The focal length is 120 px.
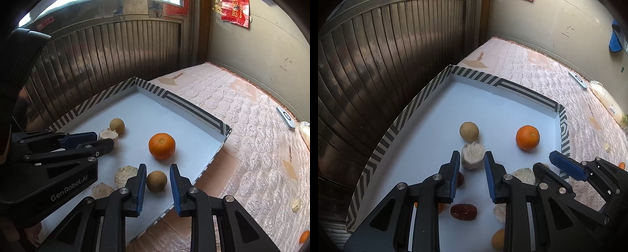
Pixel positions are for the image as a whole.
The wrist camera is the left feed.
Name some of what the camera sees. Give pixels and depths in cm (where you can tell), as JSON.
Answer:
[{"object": "mattress", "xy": [242, 120], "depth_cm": 20.6}, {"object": "pale scrap", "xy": [296, 203]}, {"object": "white remote", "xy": [285, 117]}, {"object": "tray floor", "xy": [147, 120], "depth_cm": 20.4}, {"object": "orange", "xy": [162, 145], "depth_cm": 14.0}, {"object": "brown round fruit", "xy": [156, 181], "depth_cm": 11.6}]

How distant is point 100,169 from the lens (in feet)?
0.488

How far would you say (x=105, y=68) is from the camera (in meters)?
0.296

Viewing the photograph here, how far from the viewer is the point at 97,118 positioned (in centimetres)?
21.4

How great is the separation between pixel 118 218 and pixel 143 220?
7.8 centimetres

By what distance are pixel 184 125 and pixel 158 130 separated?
4.5cm

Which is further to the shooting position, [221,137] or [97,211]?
[221,137]

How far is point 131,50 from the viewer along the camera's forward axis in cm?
31.6

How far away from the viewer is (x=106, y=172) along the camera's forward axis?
0.146m

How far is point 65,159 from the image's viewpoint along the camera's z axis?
7.0 cm

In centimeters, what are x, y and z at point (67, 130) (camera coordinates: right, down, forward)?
(-17.6, -1.6, 19.0)

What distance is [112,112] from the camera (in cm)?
22.1

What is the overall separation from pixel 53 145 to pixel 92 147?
61mm

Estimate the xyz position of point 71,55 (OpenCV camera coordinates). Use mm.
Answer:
(-218, -212, 194)

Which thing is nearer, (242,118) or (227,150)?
(227,150)

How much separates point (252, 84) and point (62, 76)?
0.676 meters

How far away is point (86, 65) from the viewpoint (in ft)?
0.808

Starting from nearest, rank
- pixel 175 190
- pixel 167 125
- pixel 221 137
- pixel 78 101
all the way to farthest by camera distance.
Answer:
pixel 175 190 < pixel 221 137 < pixel 167 125 < pixel 78 101
